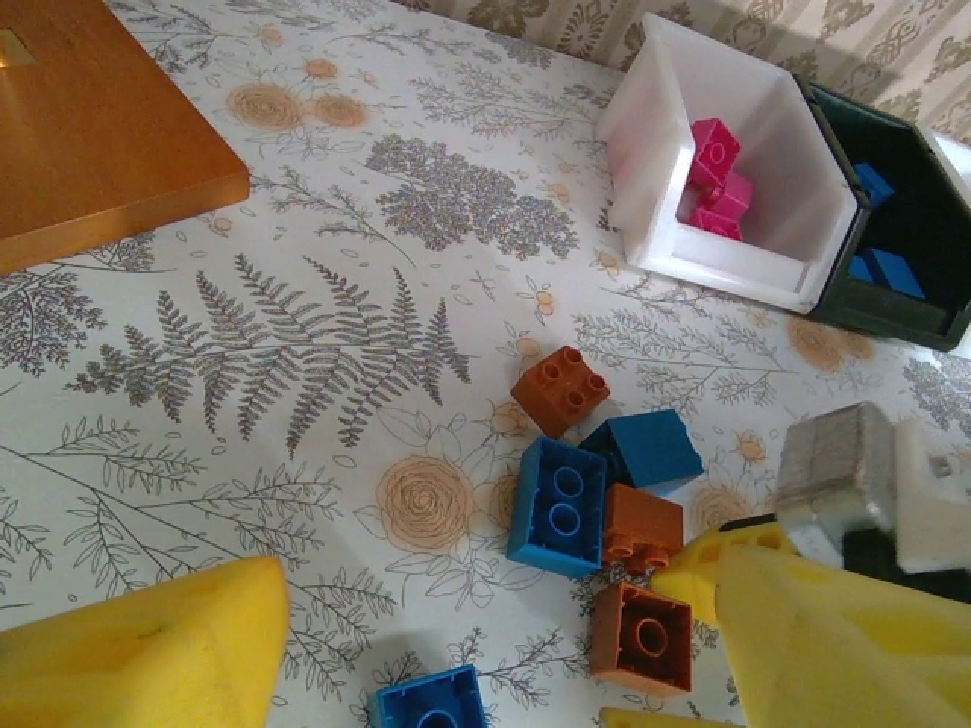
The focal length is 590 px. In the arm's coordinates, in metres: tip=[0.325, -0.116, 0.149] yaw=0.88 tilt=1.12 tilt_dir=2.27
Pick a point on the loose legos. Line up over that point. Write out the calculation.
Loose legos: at (560, 501)
Spot straight below the gripper: (358, 694)
Gap right in the picture ≈ 0.069 m
Gap up in the picture ≈ 0.069 m
Picture right, in the arm's axes = (cos(yaw), sin(yaw)) = (cos(0.88), sin(0.88)) = (0.637, 0.771)
Picture up, in the arm's axes = (-sin(yaw), cos(yaw)) = (-0.771, 0.637)
Move = gap right * picture right + gap up * picture up = 0.069 * (0.637, 0.771) + 0.069 * (-0.771, 0.637) = (-0.009, 0.097) m
Goal = tip + move = (0.325, -0.116) + (-0.009, 0.097) = (0.316, -0.019) m
Length of the move = sqrt((-0.009)^2 + 0.097^2) = 0.097 m
Lined up before the move (within 0.02 m)? 0.097 >= 0.02, so no
